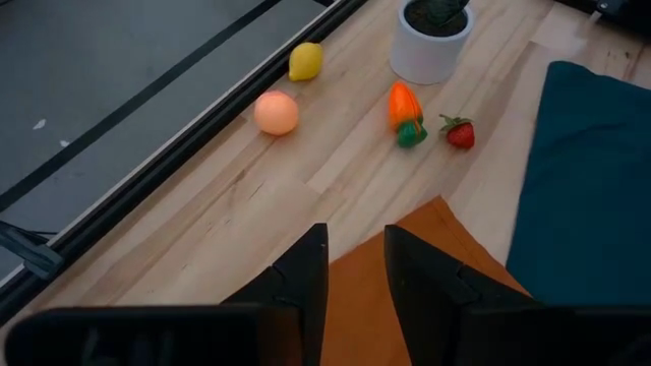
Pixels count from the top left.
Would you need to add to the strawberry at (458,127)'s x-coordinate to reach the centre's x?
No.
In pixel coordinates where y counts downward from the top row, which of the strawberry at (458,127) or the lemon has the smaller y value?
The lemon.
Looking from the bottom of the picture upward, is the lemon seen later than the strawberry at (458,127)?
Yes.
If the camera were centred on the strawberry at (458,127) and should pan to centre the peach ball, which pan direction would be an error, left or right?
Right.
